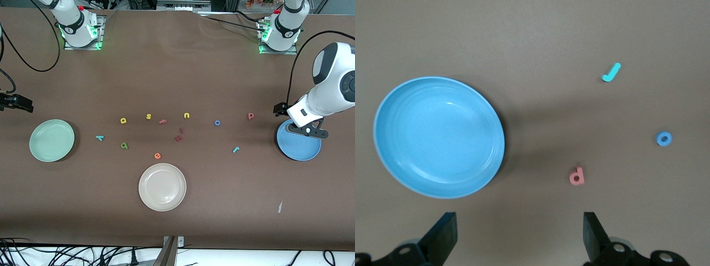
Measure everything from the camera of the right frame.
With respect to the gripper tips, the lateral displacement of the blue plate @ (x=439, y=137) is 14 cm left.
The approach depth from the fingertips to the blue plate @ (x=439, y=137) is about 19 cm.
